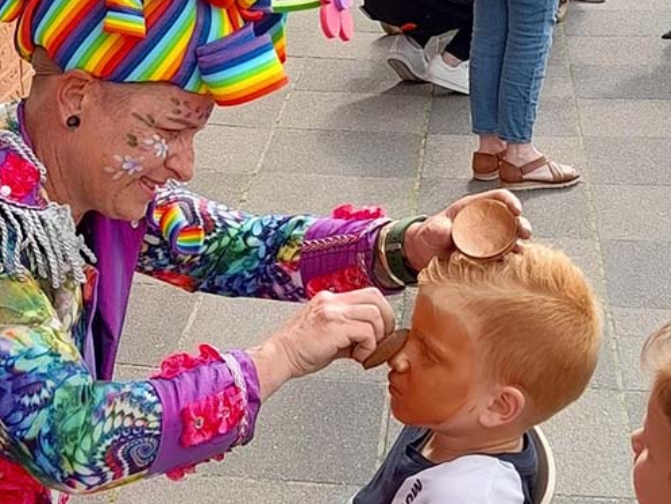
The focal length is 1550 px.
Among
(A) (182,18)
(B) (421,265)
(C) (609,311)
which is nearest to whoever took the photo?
(A) (182,18)

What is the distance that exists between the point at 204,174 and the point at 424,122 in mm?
1253

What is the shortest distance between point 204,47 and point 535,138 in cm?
464

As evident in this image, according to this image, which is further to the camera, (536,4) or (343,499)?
(536,4)

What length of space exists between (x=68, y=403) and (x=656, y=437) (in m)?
0.82

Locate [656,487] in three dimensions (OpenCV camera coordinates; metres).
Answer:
(0.45, 0.33, 2.17)

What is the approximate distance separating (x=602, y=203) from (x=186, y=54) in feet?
12.8

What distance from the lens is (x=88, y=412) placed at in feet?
6.47

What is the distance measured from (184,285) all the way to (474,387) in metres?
0.66

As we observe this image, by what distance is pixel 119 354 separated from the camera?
451 centimetres

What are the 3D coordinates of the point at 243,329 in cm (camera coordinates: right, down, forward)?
(-28, 23, 472)

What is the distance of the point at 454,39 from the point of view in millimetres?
7330

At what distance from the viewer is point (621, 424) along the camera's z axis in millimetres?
4121

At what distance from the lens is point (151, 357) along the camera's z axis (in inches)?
178

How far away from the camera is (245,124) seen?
674cm

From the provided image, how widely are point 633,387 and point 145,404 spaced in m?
2.55

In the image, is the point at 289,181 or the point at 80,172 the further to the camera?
the point at 289,181

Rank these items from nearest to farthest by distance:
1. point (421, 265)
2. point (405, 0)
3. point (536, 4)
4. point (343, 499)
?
point (421, 265), point (343, 499), point (536, 4), point (405, 0)

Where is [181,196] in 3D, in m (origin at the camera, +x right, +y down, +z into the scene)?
(-0.26, -0.09, 2.65)

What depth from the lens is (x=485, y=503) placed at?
2.10 metres

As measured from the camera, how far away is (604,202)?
584cm

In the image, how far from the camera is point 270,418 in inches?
164
